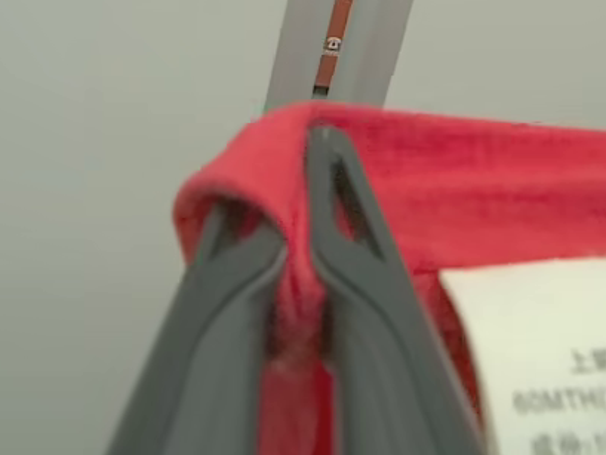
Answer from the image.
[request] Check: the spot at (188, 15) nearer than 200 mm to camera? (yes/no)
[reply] no
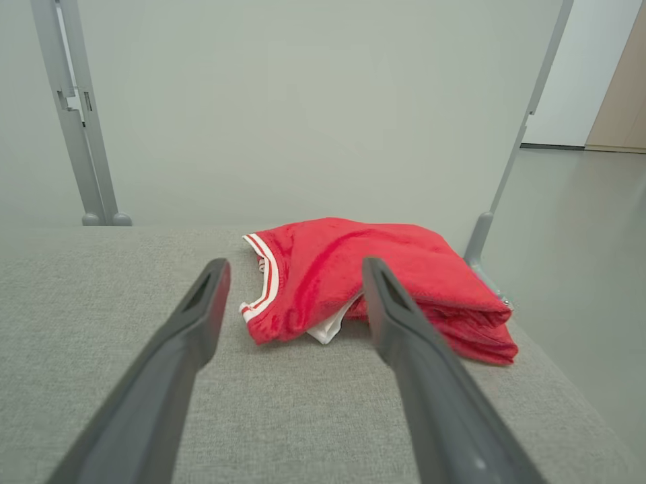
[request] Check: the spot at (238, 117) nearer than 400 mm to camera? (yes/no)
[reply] no
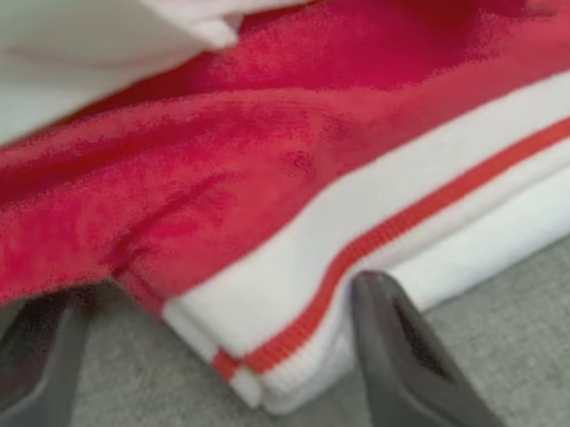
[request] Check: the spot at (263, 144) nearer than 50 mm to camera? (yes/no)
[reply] no
